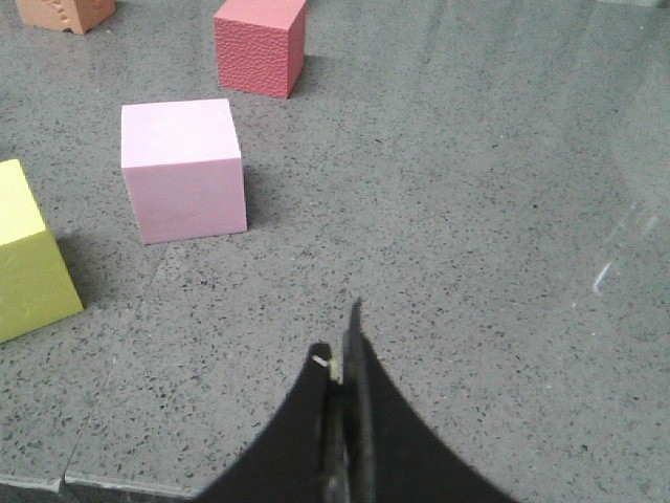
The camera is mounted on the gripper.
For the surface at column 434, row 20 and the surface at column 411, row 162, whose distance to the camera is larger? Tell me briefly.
the surface at column 434, row 20
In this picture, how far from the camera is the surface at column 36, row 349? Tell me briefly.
About 26.0 centimetres from the camera.
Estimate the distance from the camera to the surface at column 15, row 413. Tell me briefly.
I'd say 23.8 centimetres.
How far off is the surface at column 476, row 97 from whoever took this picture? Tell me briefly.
46.7 centimetres.
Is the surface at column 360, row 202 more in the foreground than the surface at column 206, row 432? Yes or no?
no
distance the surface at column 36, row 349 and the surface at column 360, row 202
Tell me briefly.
My estimate is 20.9 centimetres.
